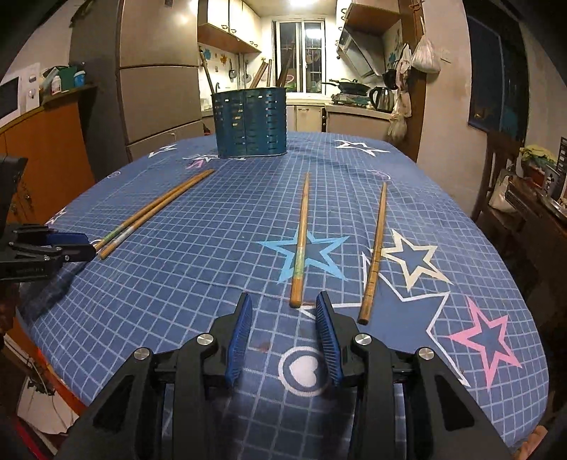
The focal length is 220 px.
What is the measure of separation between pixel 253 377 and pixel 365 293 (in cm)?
8.6

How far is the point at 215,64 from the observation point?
6.363 ft

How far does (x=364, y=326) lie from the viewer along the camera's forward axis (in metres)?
0.12

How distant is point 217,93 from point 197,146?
245mm

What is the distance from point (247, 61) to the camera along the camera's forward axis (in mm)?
2411

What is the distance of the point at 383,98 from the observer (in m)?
1.23

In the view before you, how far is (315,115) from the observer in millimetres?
2475

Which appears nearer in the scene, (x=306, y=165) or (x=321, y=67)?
(x=306, y=165)

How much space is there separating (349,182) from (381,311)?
0.21 metres

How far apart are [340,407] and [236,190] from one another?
0.26 m

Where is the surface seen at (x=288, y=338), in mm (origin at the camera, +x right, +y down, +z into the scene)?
(3, 54, 113)

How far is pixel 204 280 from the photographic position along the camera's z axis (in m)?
0.15

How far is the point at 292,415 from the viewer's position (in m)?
0.08

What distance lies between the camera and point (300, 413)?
0.08 m

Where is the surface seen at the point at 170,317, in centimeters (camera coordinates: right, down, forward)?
(-7.3, 5.0, 12.2)

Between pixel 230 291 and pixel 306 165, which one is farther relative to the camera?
pixel 306 165

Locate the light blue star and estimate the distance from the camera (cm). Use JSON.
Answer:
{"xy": [328, 243], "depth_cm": 18.0}

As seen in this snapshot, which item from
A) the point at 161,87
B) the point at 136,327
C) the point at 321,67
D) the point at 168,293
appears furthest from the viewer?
the point at 321,67
